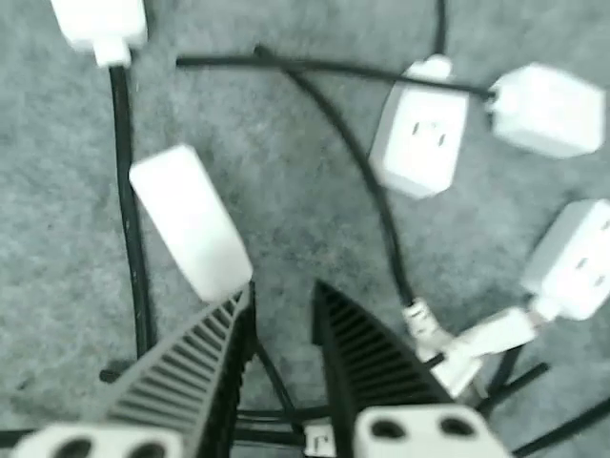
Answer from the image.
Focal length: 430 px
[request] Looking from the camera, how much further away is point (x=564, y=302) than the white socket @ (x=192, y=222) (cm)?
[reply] Roughly 3.3 centimeters farther from the camera.
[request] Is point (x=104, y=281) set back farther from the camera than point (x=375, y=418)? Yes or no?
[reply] Yes.
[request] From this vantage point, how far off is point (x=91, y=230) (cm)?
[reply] Estimated at 15.5 centimeters.
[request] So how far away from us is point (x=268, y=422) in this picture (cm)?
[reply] Roughly 16.3 centimeters from the viewpoint.
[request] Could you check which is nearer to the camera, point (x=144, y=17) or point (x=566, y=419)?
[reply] The nearer one is point (x=144, y=17).
